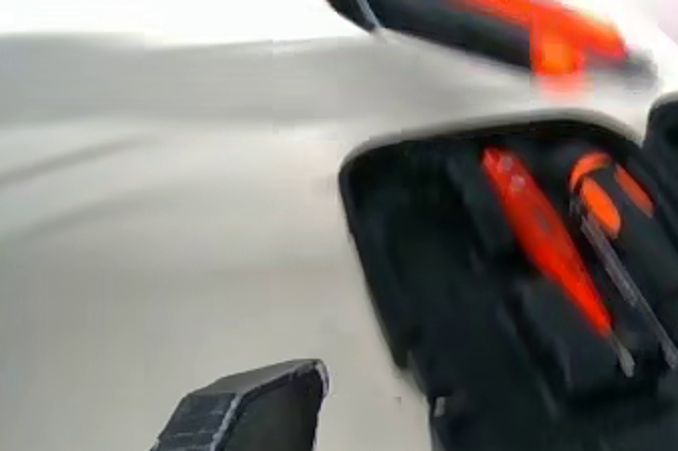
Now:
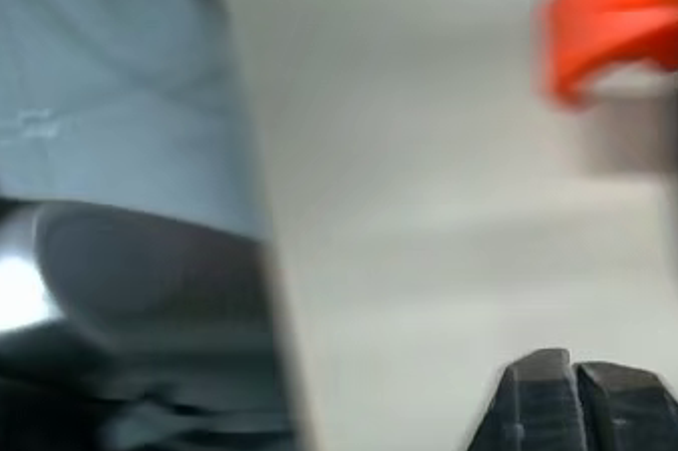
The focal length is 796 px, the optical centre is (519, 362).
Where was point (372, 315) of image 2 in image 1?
out of view
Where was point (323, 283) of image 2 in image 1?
out of view
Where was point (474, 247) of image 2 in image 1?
out of view
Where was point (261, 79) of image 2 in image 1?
[7, 340]
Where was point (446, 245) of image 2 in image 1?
out of view
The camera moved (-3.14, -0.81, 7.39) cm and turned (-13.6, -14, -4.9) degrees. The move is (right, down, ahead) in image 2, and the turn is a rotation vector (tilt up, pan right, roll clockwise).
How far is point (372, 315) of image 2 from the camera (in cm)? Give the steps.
Match in image 1: out of view, so can't triangulate
Depth: about 19.2 cm
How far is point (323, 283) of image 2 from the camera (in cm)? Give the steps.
Match in image 1: out of view, so can't triangulate
Depth: about 19.6 cm
